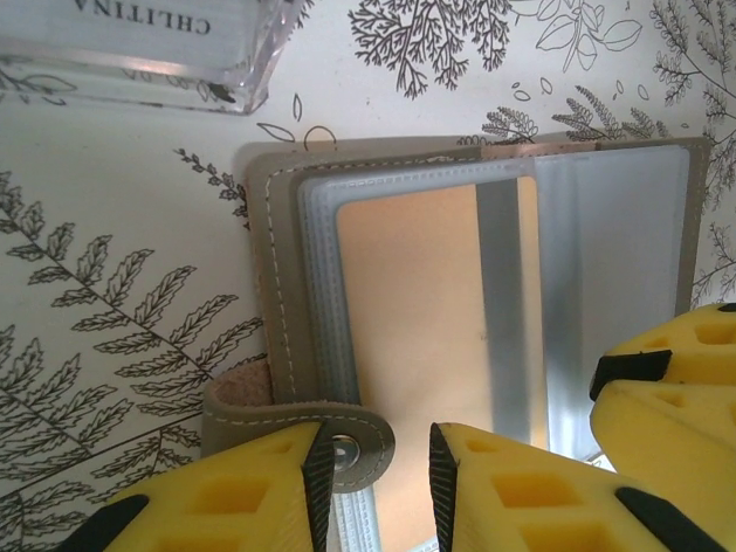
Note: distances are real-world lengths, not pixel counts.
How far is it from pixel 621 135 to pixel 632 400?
92 millimetres

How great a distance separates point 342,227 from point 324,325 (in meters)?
0.020

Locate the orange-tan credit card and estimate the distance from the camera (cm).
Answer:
[404,324], 10.1 cm

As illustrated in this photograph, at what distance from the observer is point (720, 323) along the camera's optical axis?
112 mm

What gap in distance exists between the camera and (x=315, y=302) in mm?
91

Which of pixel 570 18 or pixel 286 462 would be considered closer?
pixel 286 462

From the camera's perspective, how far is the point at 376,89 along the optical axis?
0.101 m

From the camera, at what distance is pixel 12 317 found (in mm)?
74

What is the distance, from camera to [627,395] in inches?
3.85

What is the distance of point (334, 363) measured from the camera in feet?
0.310

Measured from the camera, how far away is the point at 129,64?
0.072 m

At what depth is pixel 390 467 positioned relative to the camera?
0.343ft

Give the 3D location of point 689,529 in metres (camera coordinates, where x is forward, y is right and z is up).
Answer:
(0.053, 0.038, -0.030)

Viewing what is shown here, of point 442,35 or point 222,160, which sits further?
point 442,35

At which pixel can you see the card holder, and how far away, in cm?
(603, 254), 13.4 cm

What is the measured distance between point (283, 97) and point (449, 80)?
0.043m

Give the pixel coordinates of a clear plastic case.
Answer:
[171, 55]

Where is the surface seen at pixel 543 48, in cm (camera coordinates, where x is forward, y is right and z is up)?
(12.4, 4.8, 6.3)

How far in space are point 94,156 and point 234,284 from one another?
0.107ft

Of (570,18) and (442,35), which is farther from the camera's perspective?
(570,18)
